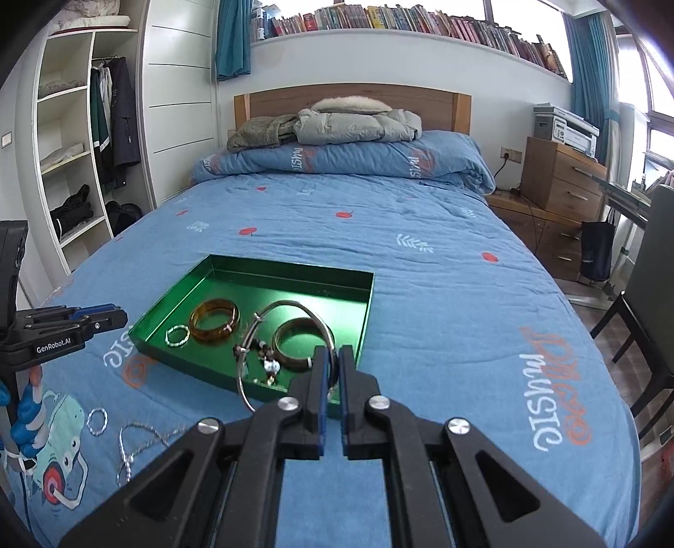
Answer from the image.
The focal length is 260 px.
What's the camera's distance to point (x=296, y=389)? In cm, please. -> 9.1
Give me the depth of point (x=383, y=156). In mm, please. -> 1054
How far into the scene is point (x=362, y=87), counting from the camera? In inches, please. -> 48.8
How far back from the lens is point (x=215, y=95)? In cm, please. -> 141.1
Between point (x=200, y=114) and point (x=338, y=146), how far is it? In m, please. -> 1.160
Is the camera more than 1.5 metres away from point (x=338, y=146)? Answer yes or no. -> no
